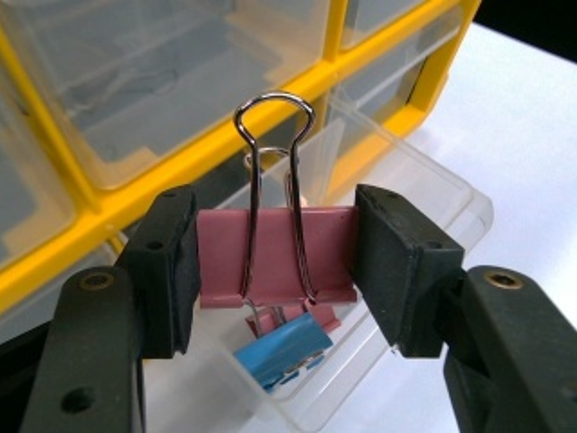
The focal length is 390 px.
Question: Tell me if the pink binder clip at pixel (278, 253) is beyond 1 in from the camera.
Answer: yes

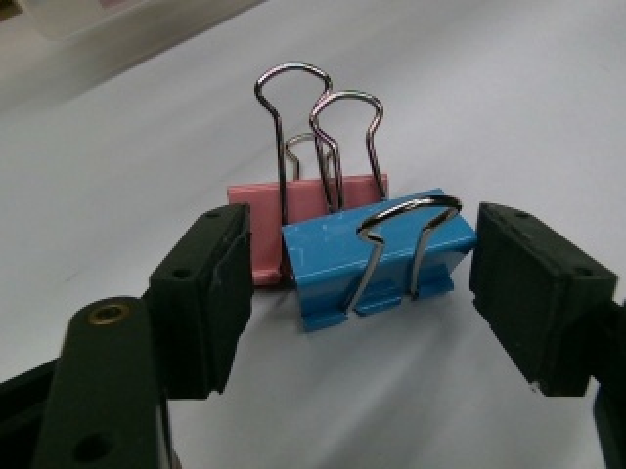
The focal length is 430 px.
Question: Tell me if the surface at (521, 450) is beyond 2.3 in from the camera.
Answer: yes

